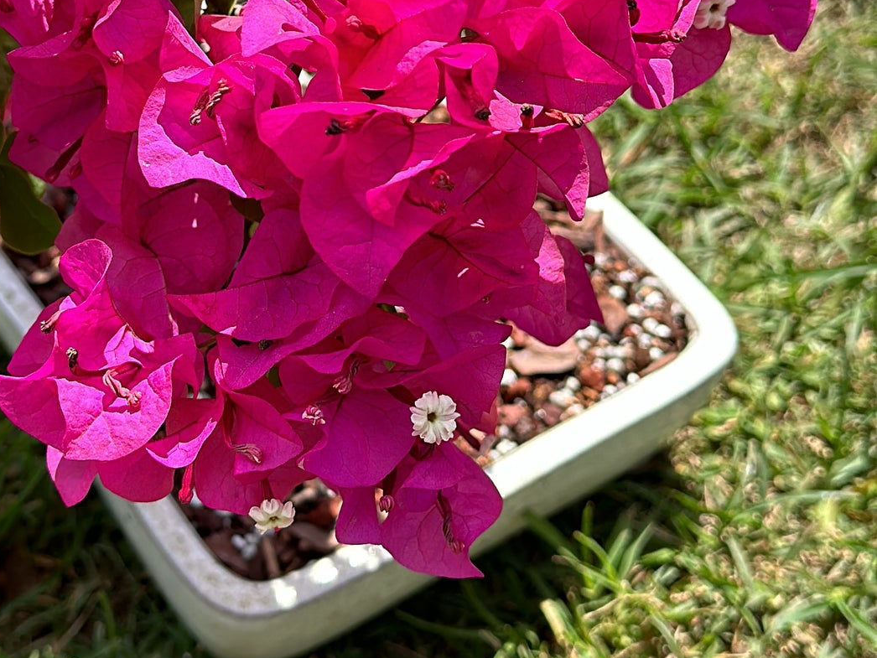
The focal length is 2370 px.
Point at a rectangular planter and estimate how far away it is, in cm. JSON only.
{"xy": [376, 570], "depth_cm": 102.1}
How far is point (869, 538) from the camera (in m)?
1.164
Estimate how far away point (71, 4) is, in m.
0.744
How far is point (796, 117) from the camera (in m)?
1.324
